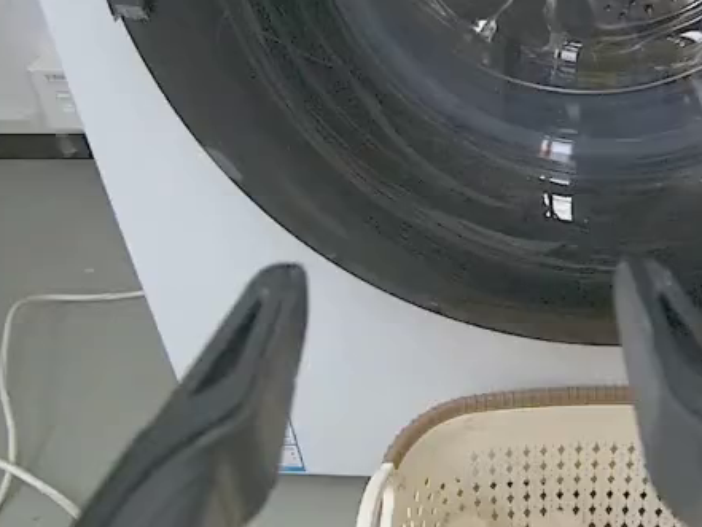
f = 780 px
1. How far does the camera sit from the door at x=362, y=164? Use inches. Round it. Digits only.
17
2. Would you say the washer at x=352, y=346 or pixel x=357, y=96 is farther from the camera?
washer at x=352, y=346
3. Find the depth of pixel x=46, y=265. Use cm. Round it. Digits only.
101
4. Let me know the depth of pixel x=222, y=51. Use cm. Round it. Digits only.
40
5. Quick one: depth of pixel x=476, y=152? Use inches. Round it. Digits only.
17
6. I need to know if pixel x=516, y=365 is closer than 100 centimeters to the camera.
yes
